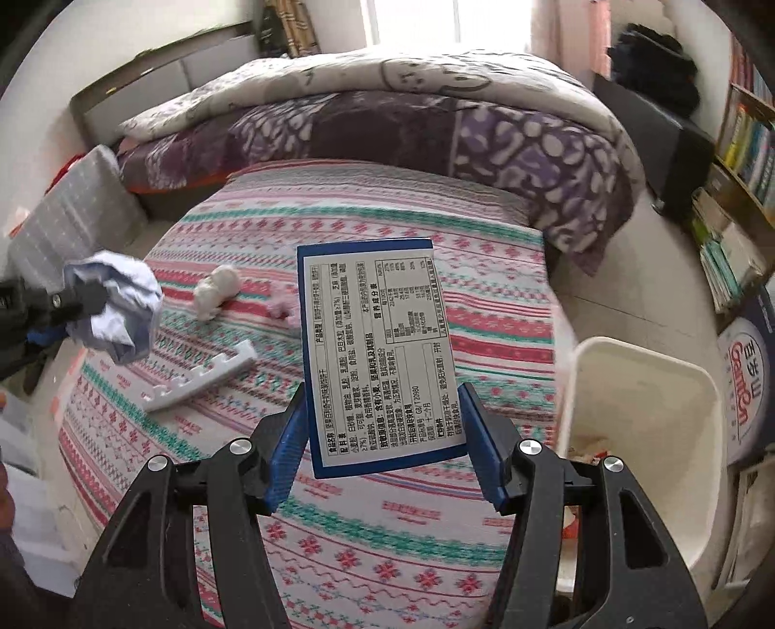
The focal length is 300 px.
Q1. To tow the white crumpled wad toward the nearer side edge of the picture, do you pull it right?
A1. no

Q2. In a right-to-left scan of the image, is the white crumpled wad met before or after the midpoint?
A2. after

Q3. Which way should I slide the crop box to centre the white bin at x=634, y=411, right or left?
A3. right

